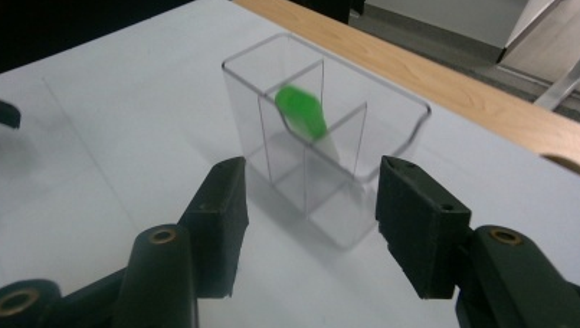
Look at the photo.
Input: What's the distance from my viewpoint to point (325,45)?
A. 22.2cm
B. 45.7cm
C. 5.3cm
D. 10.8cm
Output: B. 45.7cm
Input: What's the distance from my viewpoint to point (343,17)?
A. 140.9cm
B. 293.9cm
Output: A. 140.9cm
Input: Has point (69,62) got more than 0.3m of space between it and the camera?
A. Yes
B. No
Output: A. Yes
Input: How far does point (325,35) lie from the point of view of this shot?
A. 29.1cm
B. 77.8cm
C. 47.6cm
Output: C. 47.6cm
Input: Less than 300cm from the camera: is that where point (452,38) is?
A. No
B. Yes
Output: B. Yes
